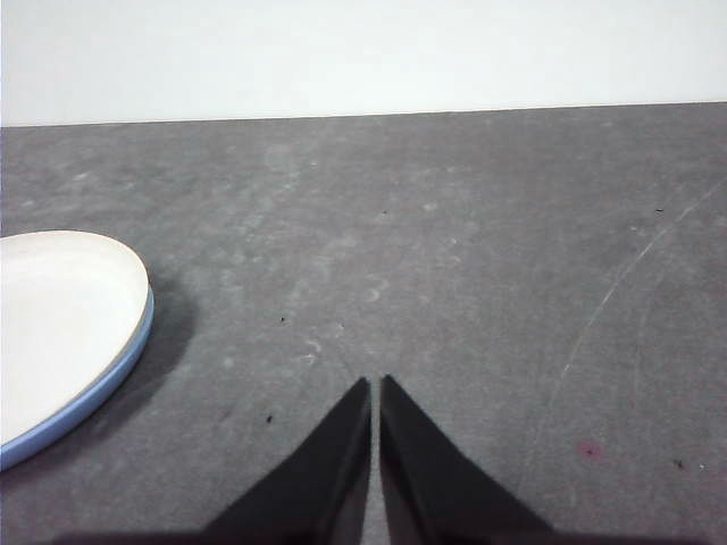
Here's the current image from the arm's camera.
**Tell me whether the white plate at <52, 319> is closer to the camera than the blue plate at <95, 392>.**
nope

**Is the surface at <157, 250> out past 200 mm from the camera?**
yep

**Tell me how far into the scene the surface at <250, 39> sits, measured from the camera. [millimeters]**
The surface at <250, 39> appears at a camera distance of 672 mm.

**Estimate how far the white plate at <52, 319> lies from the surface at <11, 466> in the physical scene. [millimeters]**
The surface at <11, 466> and the white plate at <52, 319> sit about 132 mm from each other.

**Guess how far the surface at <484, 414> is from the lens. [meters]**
The camera is separated from the surface at <484, 414> by 0.262 m.

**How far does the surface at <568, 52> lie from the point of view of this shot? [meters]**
Relative to the camera, the surface at <568, 52> sits at a depth of 0.626 m.

